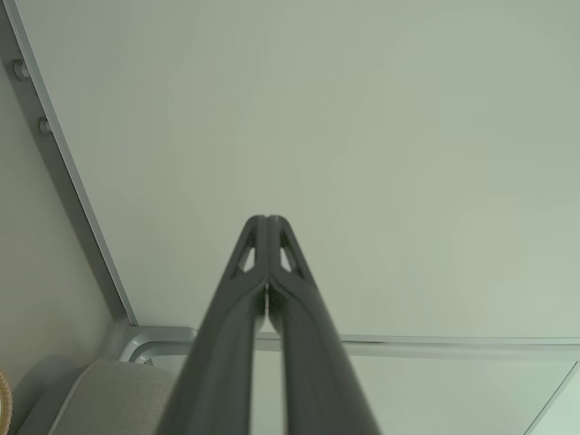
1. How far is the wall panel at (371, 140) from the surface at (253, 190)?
~229 mm
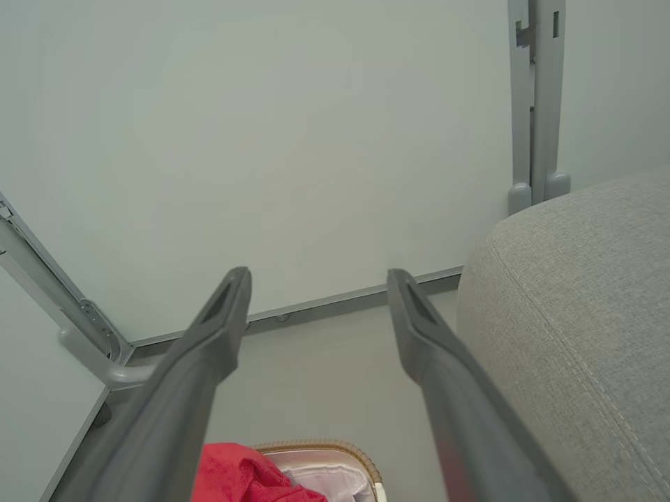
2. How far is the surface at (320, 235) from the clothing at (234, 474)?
~439 mm
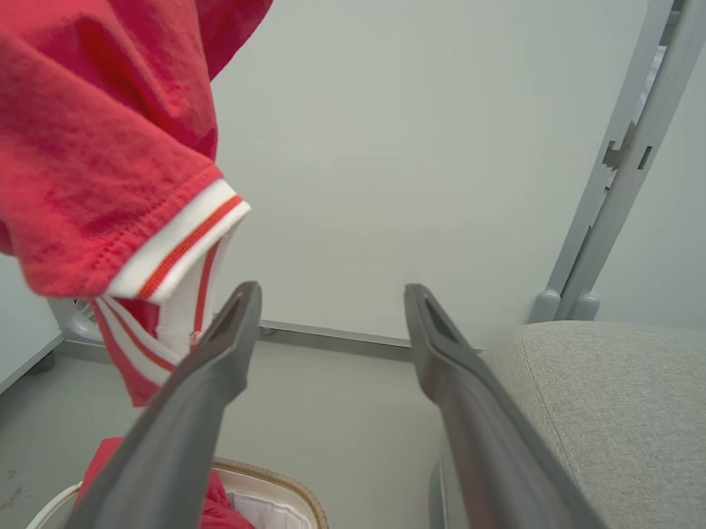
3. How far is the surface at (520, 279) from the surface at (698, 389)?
~373 mm
